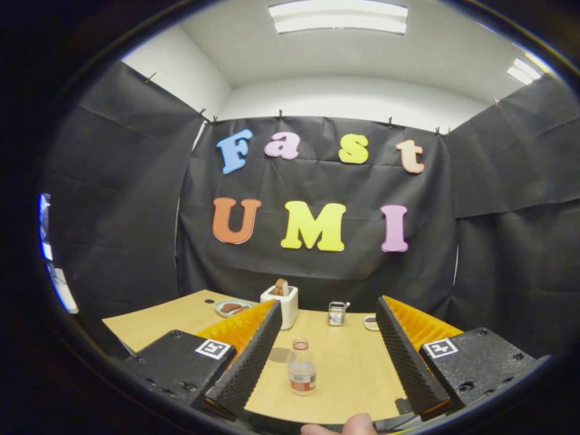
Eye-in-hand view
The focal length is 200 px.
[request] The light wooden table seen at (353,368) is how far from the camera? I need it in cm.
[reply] Maybe 37.8 centimeters.
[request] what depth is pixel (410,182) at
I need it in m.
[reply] The camera is 1.033 meters from pixel (410,182).
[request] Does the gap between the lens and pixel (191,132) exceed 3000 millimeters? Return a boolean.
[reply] False
